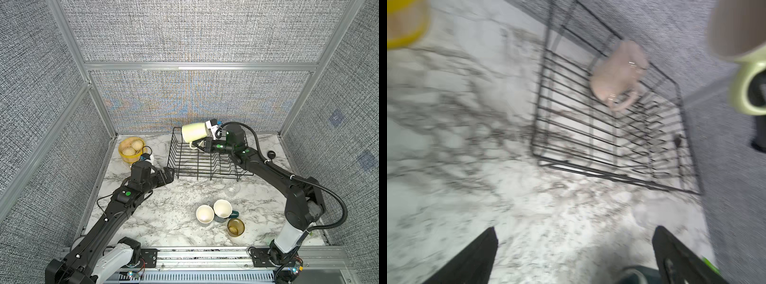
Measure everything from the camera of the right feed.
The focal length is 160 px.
Q: How much distance separates the camera from the pale pink mug near column 617, row 74? Answer in centimeters.
A: 35.4
Q: Depth check: which is nearer the camera, point column 462, row 92 or point column 630, row 201?
A: point column 462, row 92
Q: What depth does the camera see point column 611, row 61 at? Answer in centimeters.
A: 35.6
Q: What's nearer the camera in this picture, point column 506, row 240 or point column 422, row 257?
A: point column 422, row 257
